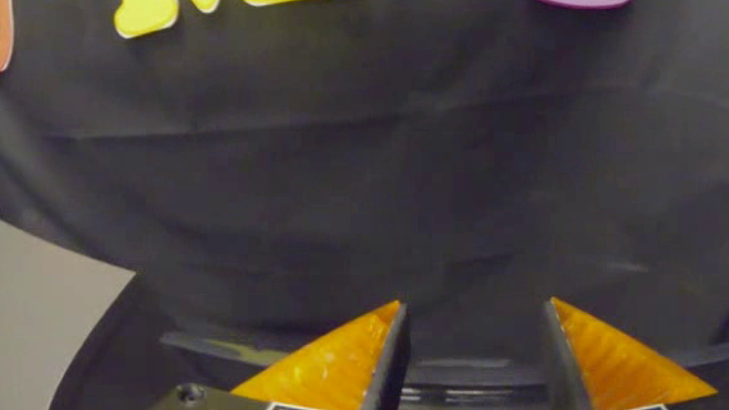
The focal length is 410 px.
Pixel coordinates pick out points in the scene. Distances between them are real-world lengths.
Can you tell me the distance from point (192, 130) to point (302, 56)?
22.3cm

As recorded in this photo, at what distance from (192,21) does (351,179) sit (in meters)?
0.33

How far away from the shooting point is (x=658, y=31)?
1.147ft

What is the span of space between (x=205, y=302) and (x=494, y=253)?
581mm

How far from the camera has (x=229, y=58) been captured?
480 mm

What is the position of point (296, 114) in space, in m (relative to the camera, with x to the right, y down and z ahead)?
(-0.092, -0.129, 0.518)

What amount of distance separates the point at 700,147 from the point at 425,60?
0.39m

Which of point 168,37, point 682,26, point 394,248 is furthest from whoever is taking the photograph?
point 394,248

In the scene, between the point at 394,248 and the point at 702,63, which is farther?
the point at 394,248

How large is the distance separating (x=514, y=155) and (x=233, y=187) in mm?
416

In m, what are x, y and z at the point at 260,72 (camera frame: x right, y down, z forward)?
(-0.141, -0.182, 0.486)

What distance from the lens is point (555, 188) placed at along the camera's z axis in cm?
52.1

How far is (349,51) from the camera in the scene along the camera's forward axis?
450mm

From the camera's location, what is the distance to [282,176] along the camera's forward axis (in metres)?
0.59

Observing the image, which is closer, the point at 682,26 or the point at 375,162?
the point at 682,26

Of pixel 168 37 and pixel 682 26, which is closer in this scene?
pixel 682 26

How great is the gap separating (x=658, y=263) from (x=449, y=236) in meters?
0.33

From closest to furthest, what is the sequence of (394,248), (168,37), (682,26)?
(682,26) < (168,37) < (394,248)

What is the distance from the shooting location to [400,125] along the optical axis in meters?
0.51

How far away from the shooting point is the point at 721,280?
0.46 m

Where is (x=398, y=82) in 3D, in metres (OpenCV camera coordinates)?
(0.036, -0.165, 0.467)

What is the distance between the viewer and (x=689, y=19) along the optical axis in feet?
1.05

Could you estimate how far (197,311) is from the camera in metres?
0.81
